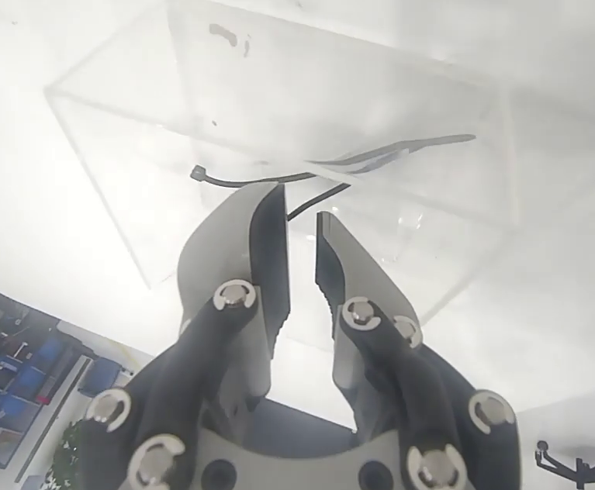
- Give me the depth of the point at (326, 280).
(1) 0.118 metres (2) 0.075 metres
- (1)
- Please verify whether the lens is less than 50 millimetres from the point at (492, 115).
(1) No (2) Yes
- (1)
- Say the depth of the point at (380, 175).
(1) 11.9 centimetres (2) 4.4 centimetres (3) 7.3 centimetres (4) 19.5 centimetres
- (1)
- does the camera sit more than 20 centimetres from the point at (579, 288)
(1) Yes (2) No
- (2)
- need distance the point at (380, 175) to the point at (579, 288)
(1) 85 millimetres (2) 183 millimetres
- (1)
